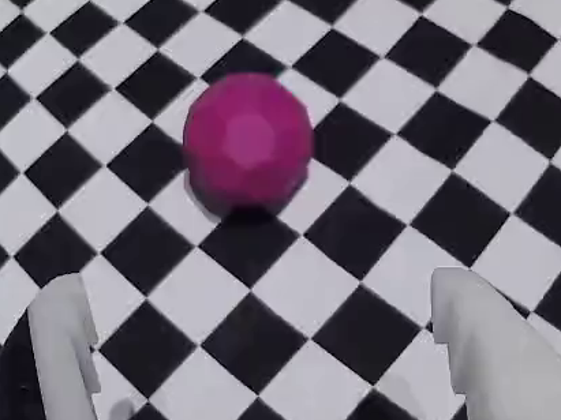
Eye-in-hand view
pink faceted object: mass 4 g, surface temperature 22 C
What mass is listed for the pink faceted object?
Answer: Its listed mass is 4 g.
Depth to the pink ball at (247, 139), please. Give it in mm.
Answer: approximately 180 mm
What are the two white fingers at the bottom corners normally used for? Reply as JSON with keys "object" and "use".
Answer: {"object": "white fingers", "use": "grasping and holding objects"}
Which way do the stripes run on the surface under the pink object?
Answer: The surface isn't striped, it has a checkered pattern.
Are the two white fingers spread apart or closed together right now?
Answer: They're spread apart.
